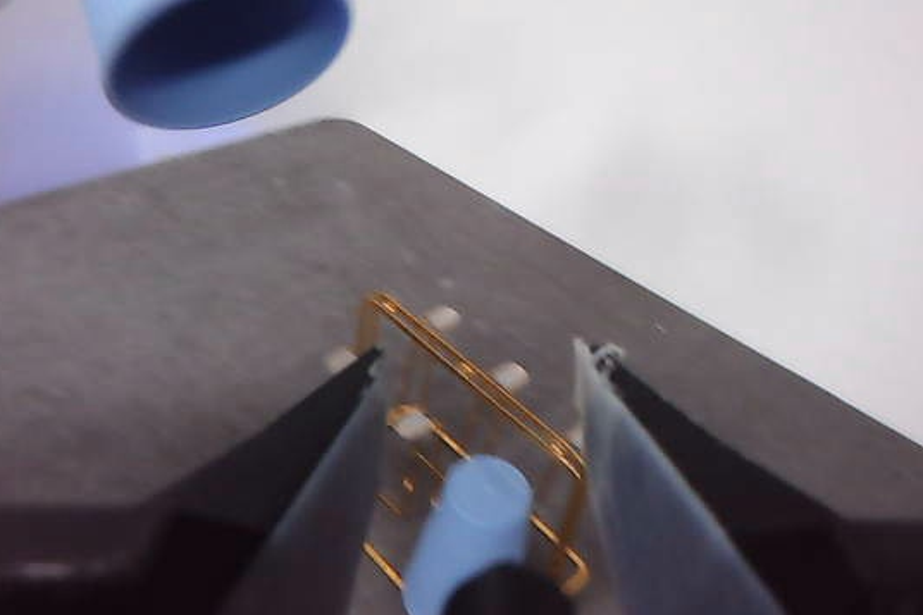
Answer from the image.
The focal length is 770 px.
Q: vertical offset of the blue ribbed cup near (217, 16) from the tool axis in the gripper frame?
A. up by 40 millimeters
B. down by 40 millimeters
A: A
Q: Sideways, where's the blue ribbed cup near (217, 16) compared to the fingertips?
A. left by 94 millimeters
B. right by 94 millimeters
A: A
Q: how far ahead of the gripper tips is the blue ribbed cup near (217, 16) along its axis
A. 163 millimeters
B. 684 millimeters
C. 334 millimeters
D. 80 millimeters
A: A
